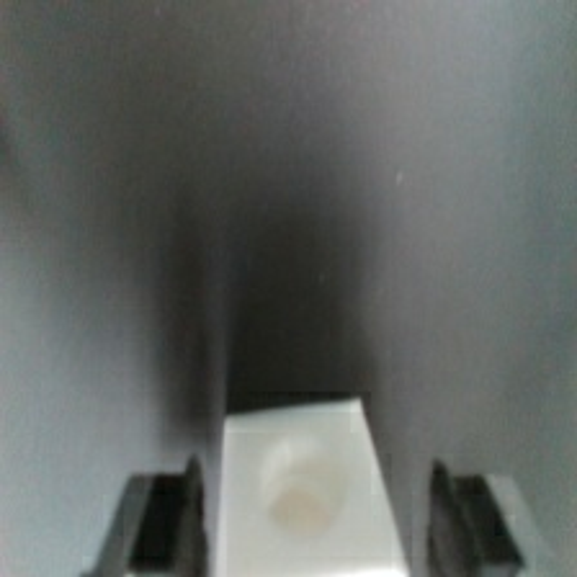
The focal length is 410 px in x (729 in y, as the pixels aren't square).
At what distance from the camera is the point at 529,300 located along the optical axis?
0.094m

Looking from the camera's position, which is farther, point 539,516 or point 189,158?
point 539,516

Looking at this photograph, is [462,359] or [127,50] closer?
[127,50]

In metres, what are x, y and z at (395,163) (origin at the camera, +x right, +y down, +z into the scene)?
(0.021, -0.014, 0.084)

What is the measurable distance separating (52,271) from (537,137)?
10.0 centimetres

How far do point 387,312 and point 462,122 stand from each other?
0.088 ft

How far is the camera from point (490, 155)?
0.281 ft

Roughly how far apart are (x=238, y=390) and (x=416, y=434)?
43 millimetres

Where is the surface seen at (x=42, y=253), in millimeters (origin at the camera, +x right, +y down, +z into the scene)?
(-49, -3, 80)

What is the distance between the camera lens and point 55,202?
7.8 cm

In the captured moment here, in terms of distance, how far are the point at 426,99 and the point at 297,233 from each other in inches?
1.18

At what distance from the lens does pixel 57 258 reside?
8.0 centimetres

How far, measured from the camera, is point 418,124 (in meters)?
0.083

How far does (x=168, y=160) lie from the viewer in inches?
3.11

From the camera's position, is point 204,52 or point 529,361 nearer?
point 204,52

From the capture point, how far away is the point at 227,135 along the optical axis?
0.260 ft

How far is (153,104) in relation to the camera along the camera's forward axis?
7.6cm

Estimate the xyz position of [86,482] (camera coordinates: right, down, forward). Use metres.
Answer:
(-0.046, 0.025, 0.091)

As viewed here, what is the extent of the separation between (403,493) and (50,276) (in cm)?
8.4

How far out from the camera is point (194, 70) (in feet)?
0.250
